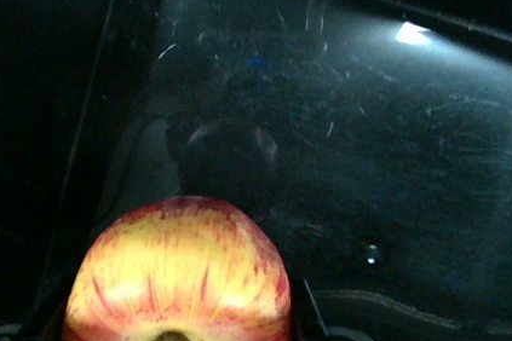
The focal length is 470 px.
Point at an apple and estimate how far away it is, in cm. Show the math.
Position in the image: (176, 334)
Edges: (67, 308), (289, 308)
Span in the image = 289 − 67 = 222 px
Actual span ≈ 5.9 cm
Distance from the camera = focal length × actual span / span in the image = 470 × 5.9 / 222 = 12.5 cm
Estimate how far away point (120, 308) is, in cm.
11.6
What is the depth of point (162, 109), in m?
0.218
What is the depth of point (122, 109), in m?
0.221
